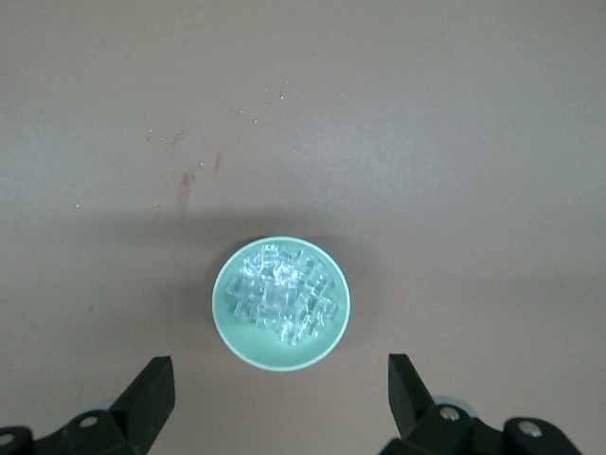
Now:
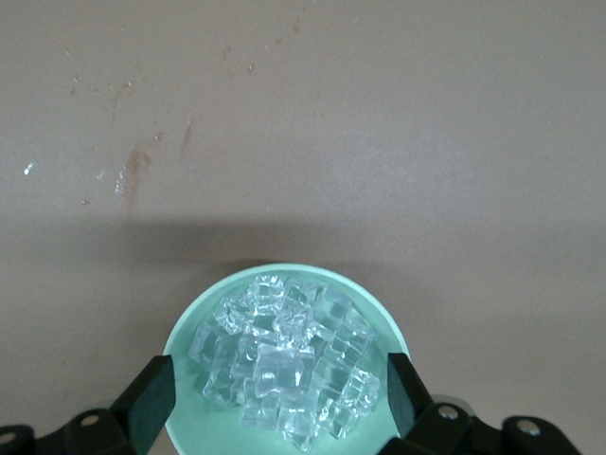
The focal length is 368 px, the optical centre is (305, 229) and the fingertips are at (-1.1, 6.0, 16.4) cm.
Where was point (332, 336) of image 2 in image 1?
[307, 279]
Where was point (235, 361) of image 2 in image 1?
[252, 293]
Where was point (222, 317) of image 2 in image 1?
[244, 269]
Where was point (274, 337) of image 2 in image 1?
[273, 280]
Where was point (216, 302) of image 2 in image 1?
[240, 261]
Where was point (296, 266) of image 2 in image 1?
[285, 238]
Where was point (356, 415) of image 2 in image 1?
[322, 323]
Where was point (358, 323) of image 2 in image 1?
[322, 271]
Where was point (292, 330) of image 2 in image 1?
[283, 275]
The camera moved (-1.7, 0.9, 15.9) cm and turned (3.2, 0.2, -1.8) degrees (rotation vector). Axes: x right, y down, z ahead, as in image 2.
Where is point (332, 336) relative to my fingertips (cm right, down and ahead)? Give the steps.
Match in image 1: (307, 279)
Lens distortion: small
With the camera's turn undone = (307, 279) rotated by (-3.2, -0.2, 1.8) degrees = (304, 300)
Shift in y = 300 - 336 = -36 px
Pixels from centre = 300 - 229 = 71 px
Depth = (focal length * move down - pixels from centre * move ahead) / shift = (368 * 0.9 - 71 * 15.9) / (-36) = (331.2 - 1128.9) / (-36) = -797.7 / (-36) = 22.2 cm
Right of the camera = (x - centre x) * depth / focal length = (332 - 305) * 22.2 / 368 = 1.6 cm
Down from the camera = (y - centre y) * depth / focal length = (336 - 229) * 22.2 / 368 = 6.5 cm
From the fingertips = (right, down, depth) - fingertips = (1.6, 6.5, 22.2) - (-1.1, 6.0, 16.4) = (2.7, 0.5, 5.8) cm
Is that point where the fingertips would close? no
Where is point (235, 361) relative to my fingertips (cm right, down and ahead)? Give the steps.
Match in image 1: (252, 293)
Lens distortion: small
With the camera's turn undone = (252, 293) rotated by (-3.2, -0.2, 1.8) degrees = (248, 313)
Shift in y = 313 - 361 = -48 px
Pixels from centre = 313 - 229 = 84 px
Depth = (focal length * move down - pixels from centre * move ahead) / shift = (368 * 0.9 - 84 * 15.9) / (-48) = (331.2 - 1335.6) / (-48) = -1004.4 / (-48) = 20.9 cm
Right of the camera = (x - centre x) * depth / focal length = (235 - 305) * 20.9 / 368 = -4.0 cm
Down from the camera = (y - centre y) * depth / focal length = (361 - 229) * 20.9 / 368 = 7.5 cm
From the fingertips = (right, down, depth) - fingertips = (-4.0, 7.5, 20.9) - (-1.1, 6.0, 16.4) = (-2.9, 1.5, 4.5) cm
Is that point where the fingertips would close? no
